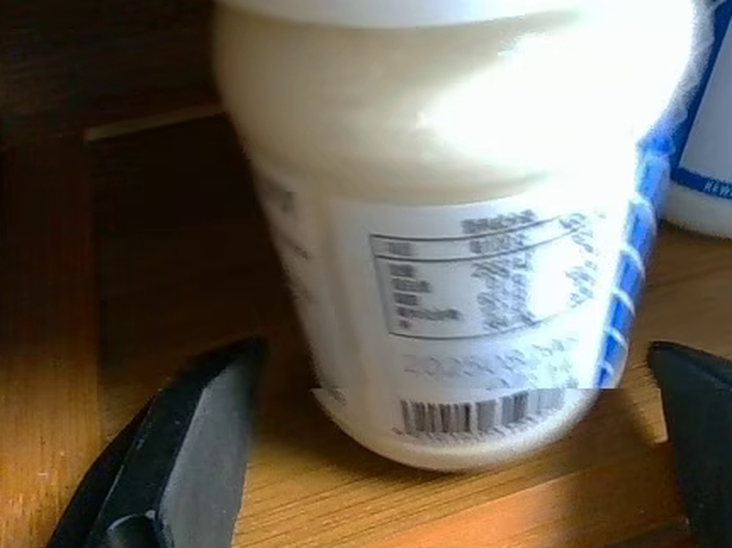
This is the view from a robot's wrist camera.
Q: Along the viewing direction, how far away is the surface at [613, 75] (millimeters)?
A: About 66 millimeters.
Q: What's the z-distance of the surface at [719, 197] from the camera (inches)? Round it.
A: The depth is 6 inches.
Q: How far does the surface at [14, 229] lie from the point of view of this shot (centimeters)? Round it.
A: Depth: 18 centimeters.
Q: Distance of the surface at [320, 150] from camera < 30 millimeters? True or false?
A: false
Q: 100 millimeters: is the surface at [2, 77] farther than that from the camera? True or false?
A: true
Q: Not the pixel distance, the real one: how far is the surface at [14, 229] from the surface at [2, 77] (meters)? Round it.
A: The distance is about 0.05 meters.
